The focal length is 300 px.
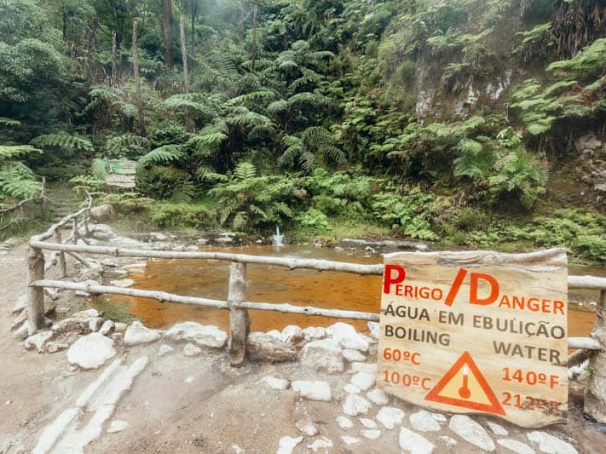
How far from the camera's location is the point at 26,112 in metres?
11.0

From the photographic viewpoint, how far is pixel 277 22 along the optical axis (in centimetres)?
1690

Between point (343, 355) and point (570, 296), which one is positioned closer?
point (343, 355)

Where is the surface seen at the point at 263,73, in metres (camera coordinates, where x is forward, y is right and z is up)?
(13.49, -1.76, 6.85)

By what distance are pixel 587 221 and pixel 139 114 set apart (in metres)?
14.5

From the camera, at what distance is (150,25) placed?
1786 centimetres

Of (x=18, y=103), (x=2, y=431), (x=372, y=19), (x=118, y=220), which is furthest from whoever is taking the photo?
(x=372, y=19)

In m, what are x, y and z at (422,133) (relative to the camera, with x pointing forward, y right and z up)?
(9.17, 3.60, 2.84)

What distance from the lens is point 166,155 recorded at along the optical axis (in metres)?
10.6

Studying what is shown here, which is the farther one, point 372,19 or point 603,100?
point 372,19

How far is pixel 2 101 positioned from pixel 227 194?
9.00 m

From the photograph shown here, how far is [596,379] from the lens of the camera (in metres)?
1.82

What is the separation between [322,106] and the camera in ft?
41.8

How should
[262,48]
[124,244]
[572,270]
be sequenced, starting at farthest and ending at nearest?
[262,48]
[124,244]
[572,270]

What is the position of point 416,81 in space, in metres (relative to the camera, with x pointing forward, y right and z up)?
(10.59, 3.95, 5.09)

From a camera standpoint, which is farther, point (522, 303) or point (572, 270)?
point (572, 270)

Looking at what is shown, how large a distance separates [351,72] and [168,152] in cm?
871

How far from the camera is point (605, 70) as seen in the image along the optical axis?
7.10m

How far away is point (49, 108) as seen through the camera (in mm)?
11327

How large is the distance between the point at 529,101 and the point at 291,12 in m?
14.4

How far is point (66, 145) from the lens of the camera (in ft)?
35.4

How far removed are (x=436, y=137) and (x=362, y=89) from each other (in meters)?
5.02

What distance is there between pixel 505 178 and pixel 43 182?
12.1 metres
